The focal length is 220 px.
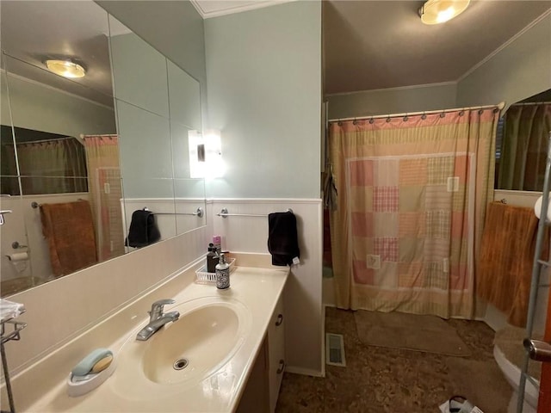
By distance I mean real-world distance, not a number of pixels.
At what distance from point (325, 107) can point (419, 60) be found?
1182 mm

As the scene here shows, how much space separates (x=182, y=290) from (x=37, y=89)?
3.33 feet

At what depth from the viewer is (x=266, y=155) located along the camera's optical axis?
142 cm

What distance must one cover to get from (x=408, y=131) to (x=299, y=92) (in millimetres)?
1276

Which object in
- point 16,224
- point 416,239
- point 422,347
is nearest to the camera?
point 16,224

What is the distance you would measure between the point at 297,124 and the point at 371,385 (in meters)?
1.77

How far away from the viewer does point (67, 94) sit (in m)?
0.73

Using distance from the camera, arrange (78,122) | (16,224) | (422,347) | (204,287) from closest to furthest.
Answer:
1. (16,224)
2. (78,122)
3. (204,287)
4. (422,347)

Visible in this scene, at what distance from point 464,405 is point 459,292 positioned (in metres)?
1.10

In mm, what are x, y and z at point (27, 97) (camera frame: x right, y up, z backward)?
(-705, 310, -630)

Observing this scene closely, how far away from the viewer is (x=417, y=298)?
86.2 inches

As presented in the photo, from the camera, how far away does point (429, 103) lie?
2682 millimetres

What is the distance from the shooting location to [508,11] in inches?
59.7

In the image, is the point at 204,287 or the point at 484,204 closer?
the point at 204,287

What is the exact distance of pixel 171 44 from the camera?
1.19m

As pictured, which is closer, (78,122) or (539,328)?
(78,122)

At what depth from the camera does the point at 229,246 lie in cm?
156

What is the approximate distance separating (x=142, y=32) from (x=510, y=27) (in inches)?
99.5

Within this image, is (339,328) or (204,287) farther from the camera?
(339,328)

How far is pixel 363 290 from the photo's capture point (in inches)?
89.7

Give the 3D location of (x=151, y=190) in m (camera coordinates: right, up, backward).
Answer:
(-0.61, 0.08, -1.09)

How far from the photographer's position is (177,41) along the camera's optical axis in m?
1.23

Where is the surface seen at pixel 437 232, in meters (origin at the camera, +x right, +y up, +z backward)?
(1.54, -0.25, -2.09)
